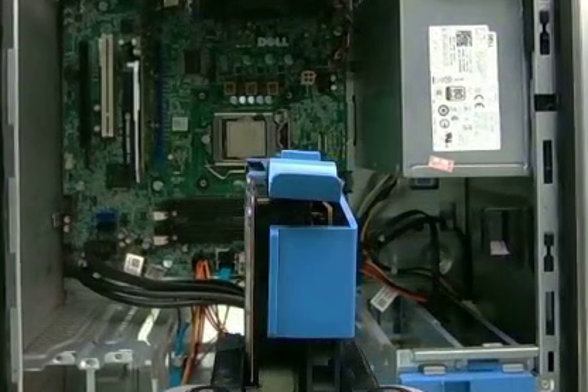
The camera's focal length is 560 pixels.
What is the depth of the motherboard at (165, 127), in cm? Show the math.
Actual span ≈ 24.2 cm
Edge pixels: (63, 128), (346, 126)
Apparent span = sqrt((346 - 63)^2 + (128 - 126)^2) = 283 px
Distance from the camera = focal length * actual span / apparent span = 560 * 24.2 / 283 = 47.9 cm
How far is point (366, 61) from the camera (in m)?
0.444
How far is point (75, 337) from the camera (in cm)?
38.2
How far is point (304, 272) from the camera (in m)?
0.122
